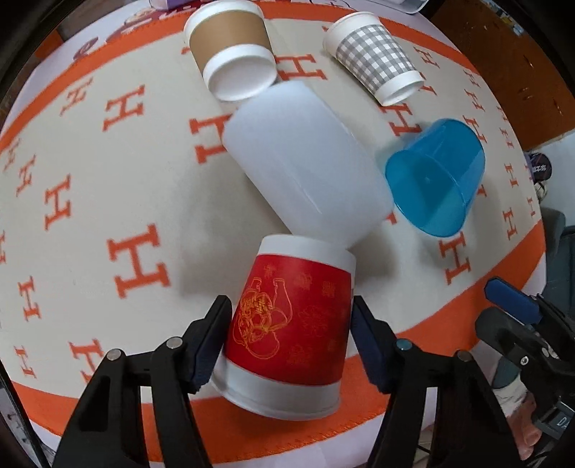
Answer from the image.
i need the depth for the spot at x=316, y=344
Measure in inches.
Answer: 3.3 inches.
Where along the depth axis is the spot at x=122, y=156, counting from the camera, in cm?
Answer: 13.2 centimetres.
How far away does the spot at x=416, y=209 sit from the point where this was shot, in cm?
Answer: 15.2 centimetres.
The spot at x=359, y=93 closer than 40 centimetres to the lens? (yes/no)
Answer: Yes.
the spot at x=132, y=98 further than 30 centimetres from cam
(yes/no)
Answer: No.
